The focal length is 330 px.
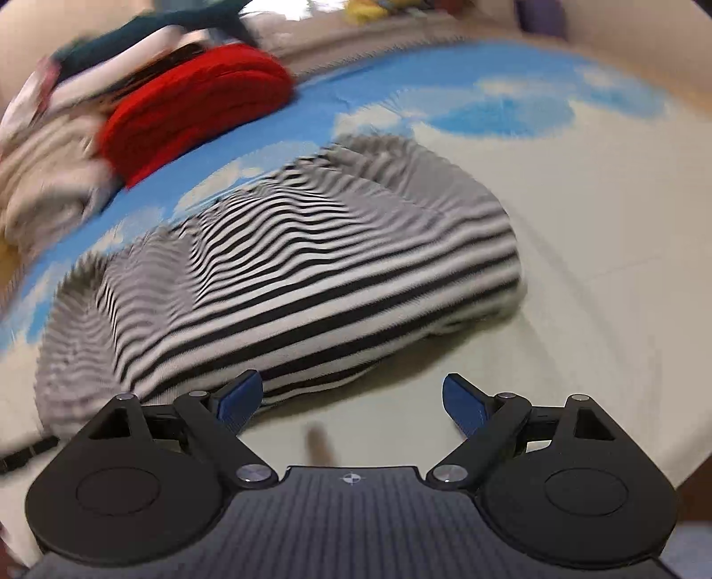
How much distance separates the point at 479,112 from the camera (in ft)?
1.481

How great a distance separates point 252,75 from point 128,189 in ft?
1.603

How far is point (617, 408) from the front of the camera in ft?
0.447

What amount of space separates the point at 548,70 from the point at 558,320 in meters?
0.812

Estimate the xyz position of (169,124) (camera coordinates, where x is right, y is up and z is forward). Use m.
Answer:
(-0.494, 0.469, 0.698)

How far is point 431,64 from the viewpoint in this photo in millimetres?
777

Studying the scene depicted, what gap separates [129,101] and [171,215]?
52.1cm

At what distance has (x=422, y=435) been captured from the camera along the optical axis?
16.6cm

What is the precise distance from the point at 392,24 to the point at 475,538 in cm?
151.5

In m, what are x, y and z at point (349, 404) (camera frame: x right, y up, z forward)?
(-0.002, -0.063, 0.191)

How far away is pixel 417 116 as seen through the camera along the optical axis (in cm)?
49.0

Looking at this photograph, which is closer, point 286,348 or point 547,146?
point 286,348

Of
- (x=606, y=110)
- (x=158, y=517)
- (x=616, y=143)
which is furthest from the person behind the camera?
(x=606, y=110)

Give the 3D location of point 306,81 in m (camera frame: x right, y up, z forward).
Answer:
(-0.162, 0.760, 0.971)

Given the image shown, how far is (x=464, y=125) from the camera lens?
42.2cm

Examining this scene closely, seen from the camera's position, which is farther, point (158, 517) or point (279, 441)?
point (279, 441)

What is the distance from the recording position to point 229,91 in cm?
68.5

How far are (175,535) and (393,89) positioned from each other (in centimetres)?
81.1

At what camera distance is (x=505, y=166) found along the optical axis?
0.323 m

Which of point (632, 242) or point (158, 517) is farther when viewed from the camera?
point (632, 242)

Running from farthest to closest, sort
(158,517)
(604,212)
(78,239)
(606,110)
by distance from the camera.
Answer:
(78,239) > (606,110) > (604,212) > (158,517)

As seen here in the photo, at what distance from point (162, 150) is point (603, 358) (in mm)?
1015

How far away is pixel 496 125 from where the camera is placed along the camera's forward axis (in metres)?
0.401
